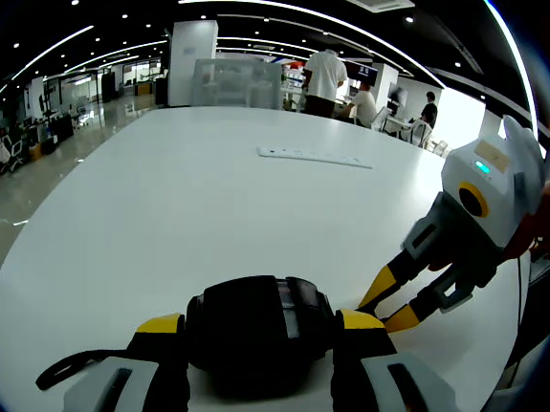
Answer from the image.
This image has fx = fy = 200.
> Could you estimate how far the spot at pixel (206, 59) is from the camera? No need to be exact. Use a full sentence.
The image puts the spot at pixel (206, 59) at a depth of 812 mm.
> From where this photo was taken, how far away is the spot at pixel (124, 170)? No need to be exact. Use a full sentence.
Along the camera's viewing axis, the spot at pixel (124, 170) is 290 mm out.
> I want to know how far the spot at pixel (369, 82) is from the camera. No need to be exact. Use a full sentence.
Seen from the camera, the spot at pixel (369, 82) lies at a depth of 2786 mm.
> i need the depth for the spot at pixel (402, 156)
No need to be exact. Use a full sentence.
Seen from the camera, the spot at pixel (402, 156) lies at a depth of 679 mm.
